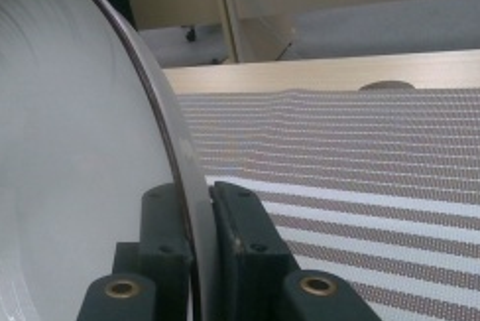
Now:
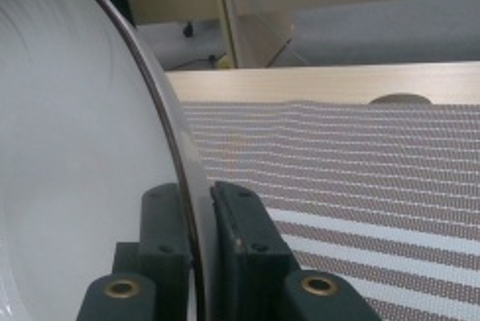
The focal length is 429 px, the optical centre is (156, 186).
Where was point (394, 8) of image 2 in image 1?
[395, 10]
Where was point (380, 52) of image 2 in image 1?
[382, 53]
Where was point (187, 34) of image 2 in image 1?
[190, 39]
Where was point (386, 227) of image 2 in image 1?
[375, 201]
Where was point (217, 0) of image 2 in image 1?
[218, 5]
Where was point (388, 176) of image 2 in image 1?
[378, 155]
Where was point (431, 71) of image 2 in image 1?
[422, 59]
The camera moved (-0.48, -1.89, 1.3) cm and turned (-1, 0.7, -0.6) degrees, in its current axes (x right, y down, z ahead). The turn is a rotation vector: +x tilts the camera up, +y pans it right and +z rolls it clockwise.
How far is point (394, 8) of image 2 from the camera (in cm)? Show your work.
In image 1: (395, 10)
Lens distortion: small
Corrected for the turn = (395, 10) rotated by (1, -0.7, 0.6) degrees = (392, 5)
Shift in y = 5 - 8 = -3 px, too small to triangulate
Estimated depth ≈ 225.8 cm
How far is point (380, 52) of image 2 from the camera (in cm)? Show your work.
In image 1: (382, 53)
Lens distortion: small
Corrected for the turn = (382, 53) rotated by (1, -0.7, 0.6) degrees = (378, 48)
Shift in y = 48 - 52 = -4 px, too small to triangulate
Estimated depth ≈ 194.2 cm
